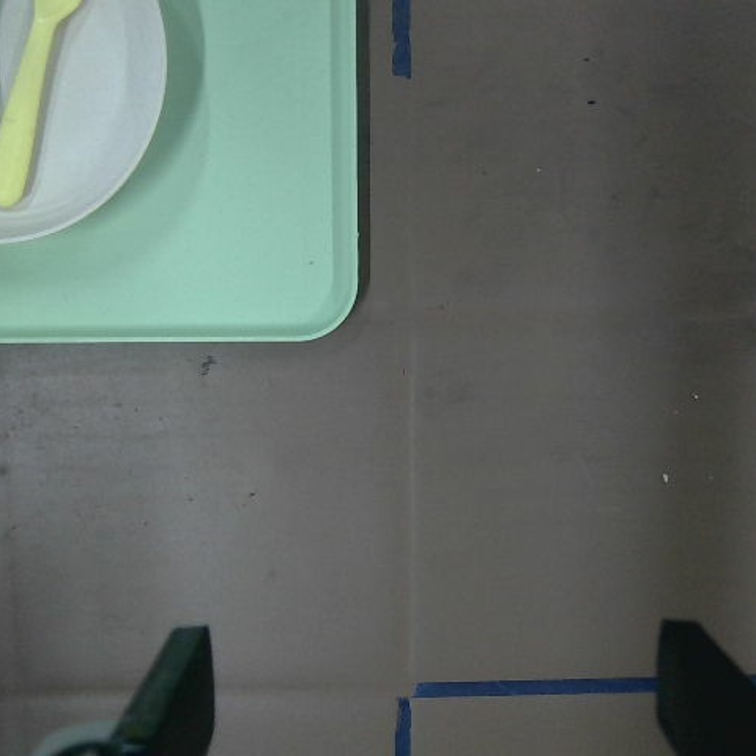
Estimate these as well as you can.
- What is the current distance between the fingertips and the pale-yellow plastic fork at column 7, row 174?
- Approximately 37.1 cm.
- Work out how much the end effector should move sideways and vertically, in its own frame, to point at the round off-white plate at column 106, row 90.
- It's 16.5 cm to the left and 19.3 cm up.
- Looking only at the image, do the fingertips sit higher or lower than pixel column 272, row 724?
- The fingertips are higher in the image.
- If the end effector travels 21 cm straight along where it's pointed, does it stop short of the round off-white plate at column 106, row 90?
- Yes.
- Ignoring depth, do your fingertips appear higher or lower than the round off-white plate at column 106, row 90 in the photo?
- In the photo, the fingertips appear lower than the round off-white plate at column 106, row 90.
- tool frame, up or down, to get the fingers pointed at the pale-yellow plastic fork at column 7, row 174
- Move up.
